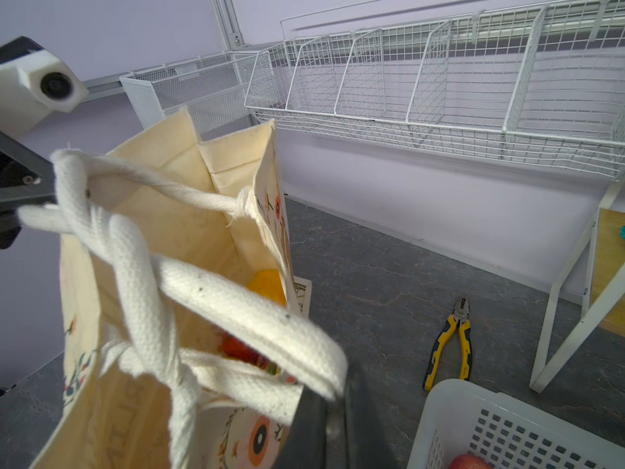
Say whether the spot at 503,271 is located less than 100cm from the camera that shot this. Yes.
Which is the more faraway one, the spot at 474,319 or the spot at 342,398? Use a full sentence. As for the spot at 474,319 and the spot at 342,398, the farther away is the spot at 474,319.
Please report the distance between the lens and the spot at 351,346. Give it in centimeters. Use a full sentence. Measured from the camera, the spot at 351,346 is 44.2cm away.
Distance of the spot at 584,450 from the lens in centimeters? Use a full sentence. The distance from the camera to the spot at 584,450 is 21.9cm.
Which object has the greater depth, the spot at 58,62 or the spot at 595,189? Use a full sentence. Between the spot at 58,62 and the spot at 595,189, the object deeper in the scene is the spot at 595,189.
